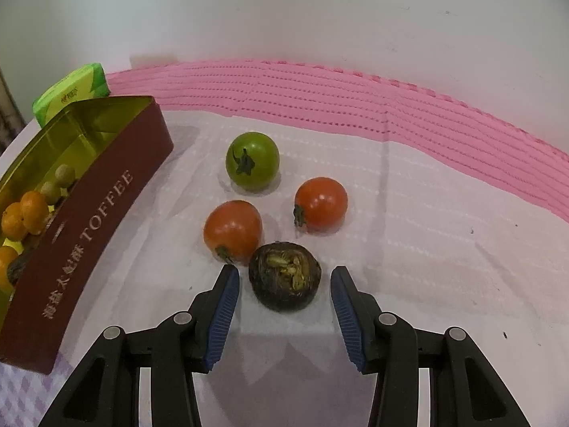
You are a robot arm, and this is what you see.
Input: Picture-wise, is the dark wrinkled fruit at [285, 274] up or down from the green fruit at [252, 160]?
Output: down
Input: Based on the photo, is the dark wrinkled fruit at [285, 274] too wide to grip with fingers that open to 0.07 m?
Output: nope
